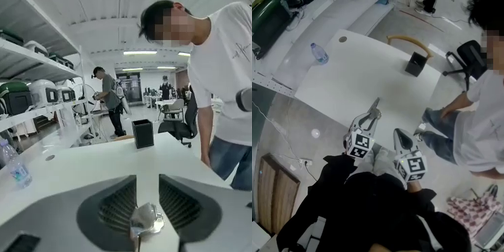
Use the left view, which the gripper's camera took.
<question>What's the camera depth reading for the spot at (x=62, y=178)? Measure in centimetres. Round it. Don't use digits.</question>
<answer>thirty-five centimetres</answer>
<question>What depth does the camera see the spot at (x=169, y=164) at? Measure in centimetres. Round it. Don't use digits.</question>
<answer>thirty-four centimetres</answer>
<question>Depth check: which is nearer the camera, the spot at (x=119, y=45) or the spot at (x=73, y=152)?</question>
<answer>the spot at (x=73, y=152)</answer>
